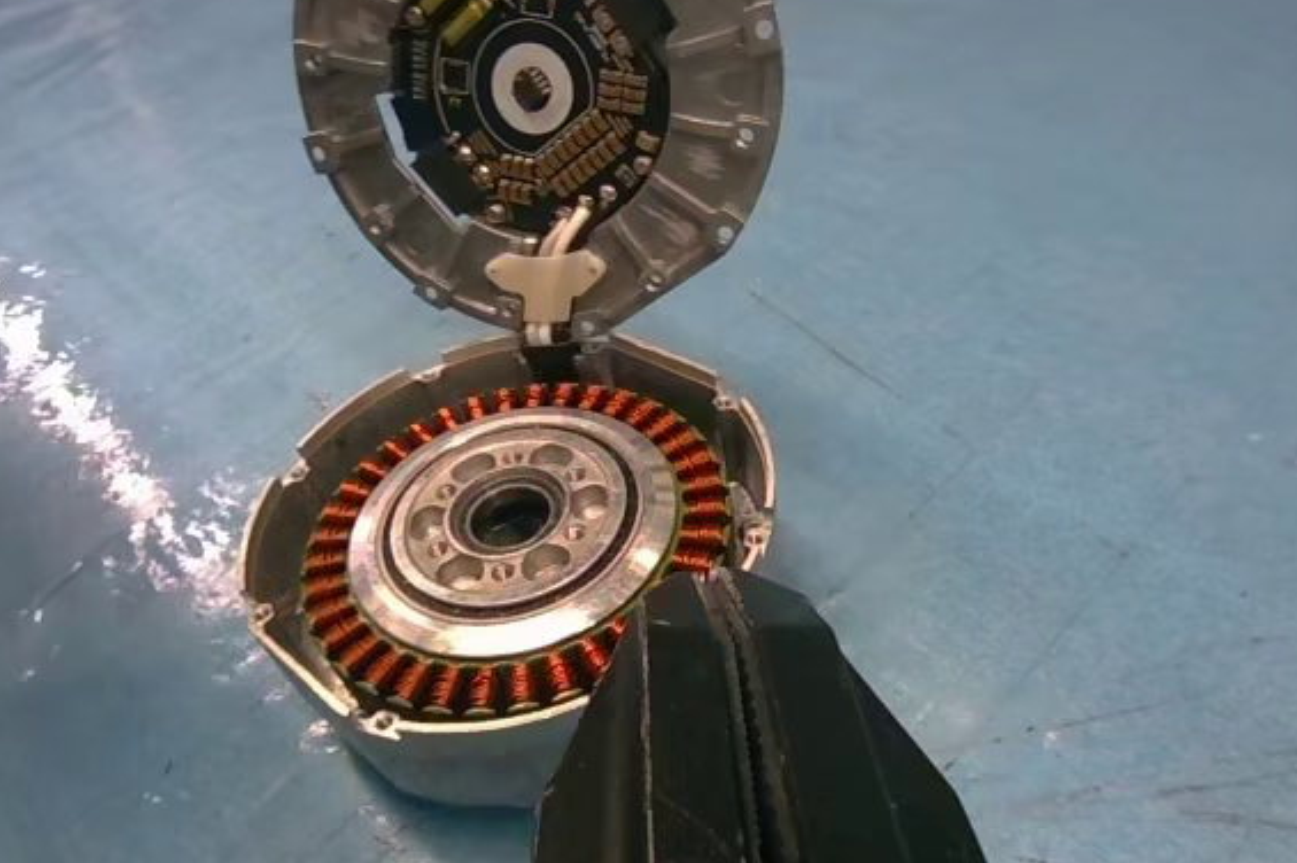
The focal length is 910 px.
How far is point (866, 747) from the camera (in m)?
0.07
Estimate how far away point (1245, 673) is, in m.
0.15
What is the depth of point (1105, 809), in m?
0.14
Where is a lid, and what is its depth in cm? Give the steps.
Location: (547, 120)
Endpoints: (306, 142), (774, 142)
Span in pixels = 774 - 306 = 468 px
Real span ≈ 9.3 cm
Depth = focal length * real span / span in pixels = 910 * 9.3 / 468 = 18.1 cm
